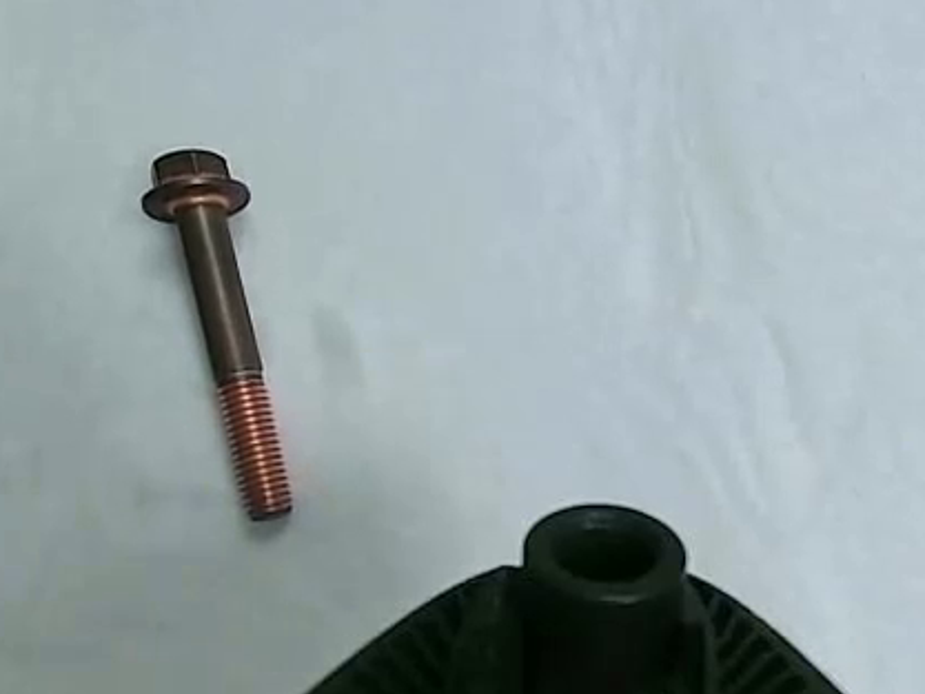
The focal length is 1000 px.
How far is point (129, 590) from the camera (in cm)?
19.8
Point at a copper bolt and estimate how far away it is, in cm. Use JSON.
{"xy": [196, 194], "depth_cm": 19.3}
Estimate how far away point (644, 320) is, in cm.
19.8
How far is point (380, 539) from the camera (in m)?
0.196
